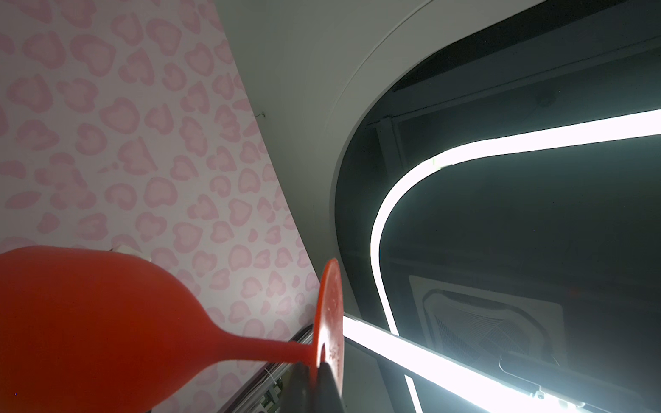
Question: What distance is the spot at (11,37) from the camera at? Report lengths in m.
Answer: Approx. 0.469m

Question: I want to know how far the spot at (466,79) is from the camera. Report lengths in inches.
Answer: Approx. 72.9in

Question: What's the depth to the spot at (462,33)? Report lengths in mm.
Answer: Approx. 1402mm

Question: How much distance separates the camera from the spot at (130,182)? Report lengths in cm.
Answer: Approx. 59.7cm

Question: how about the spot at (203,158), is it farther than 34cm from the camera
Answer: Yes

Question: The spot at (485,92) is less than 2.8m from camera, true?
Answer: Yes

